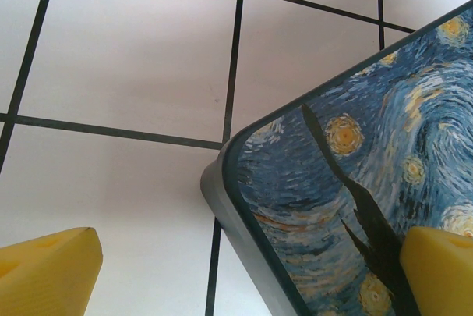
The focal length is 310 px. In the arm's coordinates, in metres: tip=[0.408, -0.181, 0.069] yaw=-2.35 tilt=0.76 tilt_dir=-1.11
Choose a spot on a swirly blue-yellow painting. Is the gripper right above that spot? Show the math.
Swirly blue-yellow painting: at (409, 125)
Where the gripper would land: (252, 242)
Gap right in the picture ≈ 0.049 m
Gap up in the picture ≈ 0.036 m
Picture right, in the arm's axes = (cos(yaw), sin(yaw)) = (cos(-2.35), sin(-2.35)) = (-0.703, -0.711)
Picture up, in the arm's axes = (-sin(yaw), cos(yaw)) = (0.711, -0.703)
Move = gap right · picture right + gap up · picture up = 0.049 · (-0.703, -0.711) + 0.036 · (0.711, -0.703) = (-0.009, -0.060) m
Target = tip + move = (0.408, -0.181) + (-0.009, -0.060) = (0.399, -0.241) m
Distance to move = √((-0.009)² + (-0.060)²) = 0.061 m
Lined up (within 0.02 m)? 0.061 ≥ 0.02, so no
